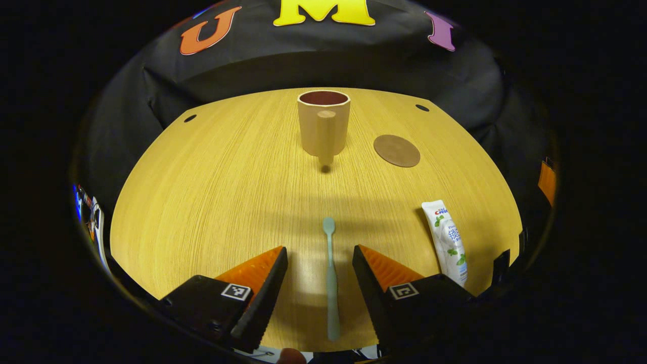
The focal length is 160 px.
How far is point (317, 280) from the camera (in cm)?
13.0
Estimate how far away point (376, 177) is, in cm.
21.1
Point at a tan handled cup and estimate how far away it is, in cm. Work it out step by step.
Position in the image: (322, 100)
Edges: (299, 127), (347, 127)
Apparent size = 347 − 299 = 48 px
True size ≈ 6.5 cm
Distance from the camera = focal length × true size / apparent size = 160 × 6.5 / 48 = 21.7 cm
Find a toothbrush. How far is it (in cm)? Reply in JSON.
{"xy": [329, 223], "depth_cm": 16.7}
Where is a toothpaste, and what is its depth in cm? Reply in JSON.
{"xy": [448, 243], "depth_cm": 12.3}
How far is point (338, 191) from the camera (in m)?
0.196
